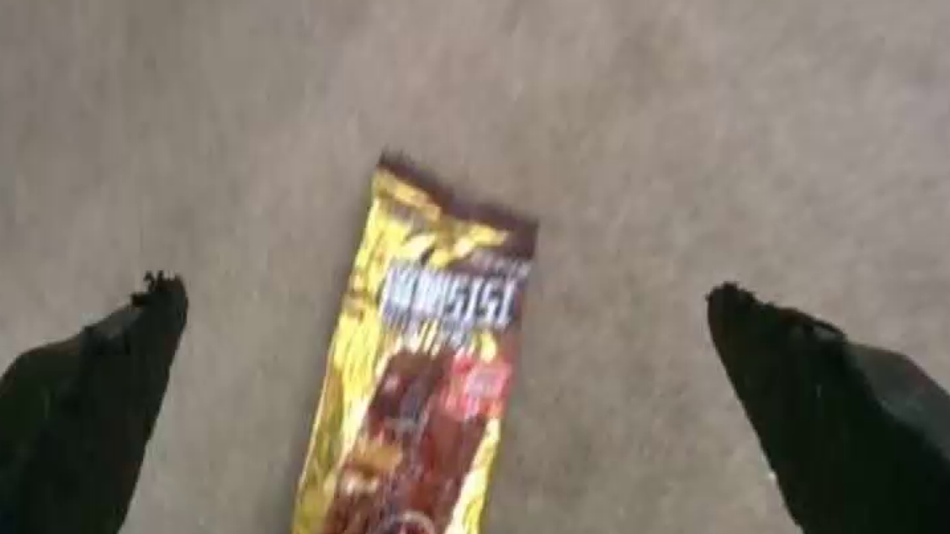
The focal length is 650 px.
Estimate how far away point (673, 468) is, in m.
0.27
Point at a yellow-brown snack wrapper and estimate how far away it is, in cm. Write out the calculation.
Pixel: (412, 461)
Edges: (310, 434), (490, 475)
Apparent span = √((490 - 310)² + (475 - 434)²) = 185 px
Real span ≈ 7.0 cm
Depth = focal length × real span / apparent span = 650 × 7.0 / 185 = 24.6 cm
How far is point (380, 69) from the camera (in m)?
0.31
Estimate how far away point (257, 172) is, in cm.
28.8
